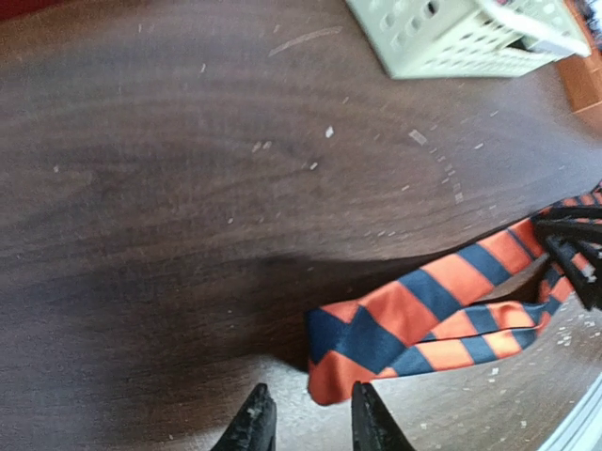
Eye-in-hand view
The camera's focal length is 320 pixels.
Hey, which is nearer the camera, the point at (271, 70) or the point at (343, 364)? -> the point at (343, 364)
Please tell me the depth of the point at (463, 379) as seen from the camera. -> 169mm
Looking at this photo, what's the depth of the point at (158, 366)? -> 112mm
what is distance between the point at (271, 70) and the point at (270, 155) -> 48mm
